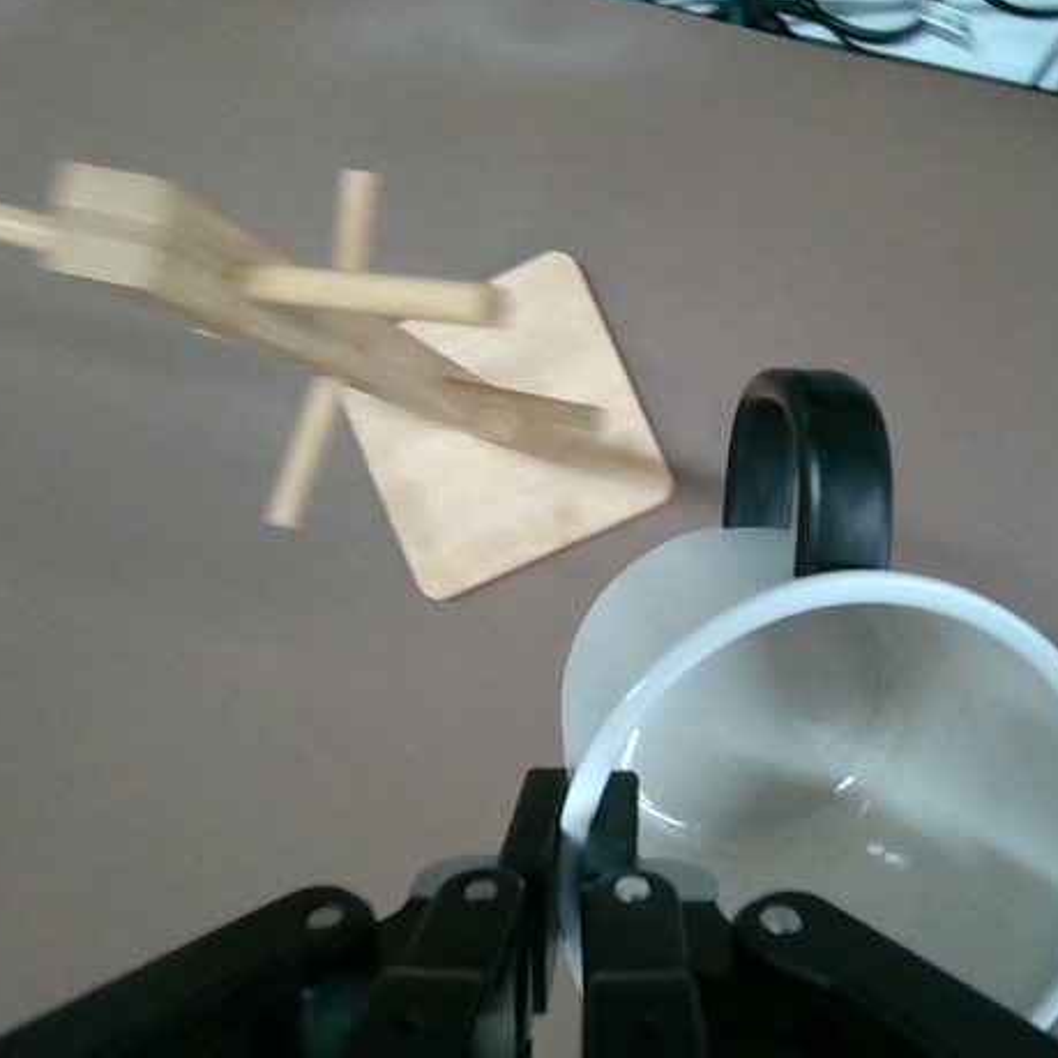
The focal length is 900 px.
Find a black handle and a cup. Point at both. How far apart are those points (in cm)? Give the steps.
Black handle: at (807, 441), depth ≈ 14.1 cm
Cup: at (844, 729), depth ≈ 21.0 cm
Offset across the image ≈ 6.6 cm
Depth offset = 21.0 - 14.1 = 6.9 cm
Distance = √(offset across the image² + depth offset²) = √(6.6² + 6.9²) = 9.5 cm
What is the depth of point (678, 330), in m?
0.522
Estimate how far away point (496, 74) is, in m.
0.539
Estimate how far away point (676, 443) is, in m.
0.519
